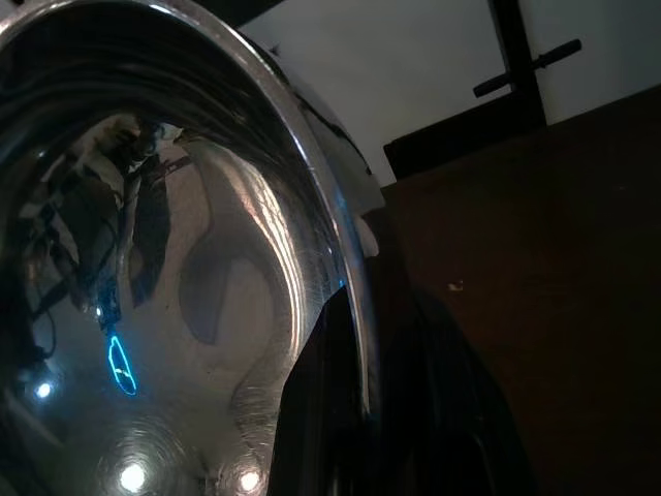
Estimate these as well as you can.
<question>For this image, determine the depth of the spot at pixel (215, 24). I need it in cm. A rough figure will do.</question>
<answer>approximately 7 cm</answer>
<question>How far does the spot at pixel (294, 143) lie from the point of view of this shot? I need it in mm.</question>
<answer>approximately 70 mm</answer>
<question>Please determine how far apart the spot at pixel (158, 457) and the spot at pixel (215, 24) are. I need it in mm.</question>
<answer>approximately 137 mm</answer>
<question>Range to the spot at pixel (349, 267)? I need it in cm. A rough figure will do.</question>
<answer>approximately 7 cm</answer>
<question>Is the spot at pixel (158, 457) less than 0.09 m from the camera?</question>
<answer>no</answer>
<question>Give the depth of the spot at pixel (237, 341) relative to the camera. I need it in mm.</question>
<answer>approximately 135 mm</answer>
